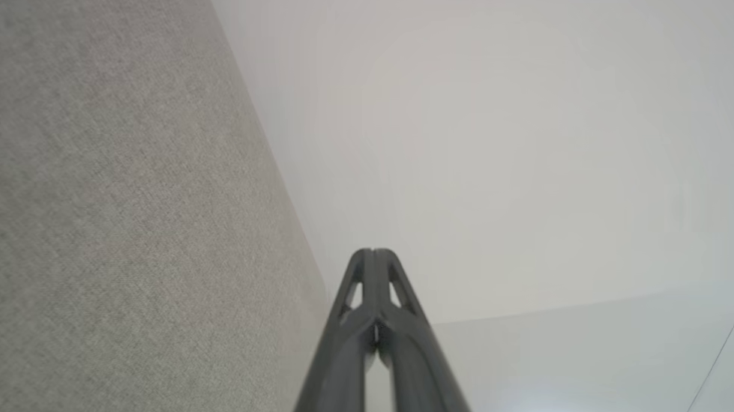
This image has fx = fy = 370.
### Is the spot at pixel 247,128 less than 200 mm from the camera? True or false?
False

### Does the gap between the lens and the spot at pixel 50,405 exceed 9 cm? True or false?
True

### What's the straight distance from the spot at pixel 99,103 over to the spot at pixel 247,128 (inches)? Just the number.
5.5

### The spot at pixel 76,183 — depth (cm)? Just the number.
16.1

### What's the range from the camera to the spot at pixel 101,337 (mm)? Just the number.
160

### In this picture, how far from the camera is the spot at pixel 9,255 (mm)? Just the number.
132

